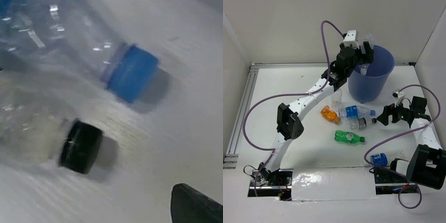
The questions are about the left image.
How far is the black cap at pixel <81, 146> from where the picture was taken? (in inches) 8.7 inches
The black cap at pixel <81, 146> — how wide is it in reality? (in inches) 0.8 inches
